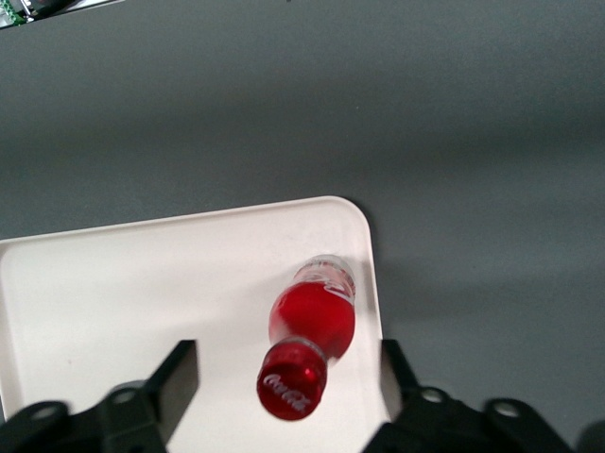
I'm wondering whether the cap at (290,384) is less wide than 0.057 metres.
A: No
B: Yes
B

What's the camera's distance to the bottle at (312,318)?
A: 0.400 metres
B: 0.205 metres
B

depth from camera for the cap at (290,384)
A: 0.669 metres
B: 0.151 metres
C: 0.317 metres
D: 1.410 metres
B

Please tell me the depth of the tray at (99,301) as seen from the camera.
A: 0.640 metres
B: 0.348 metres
B

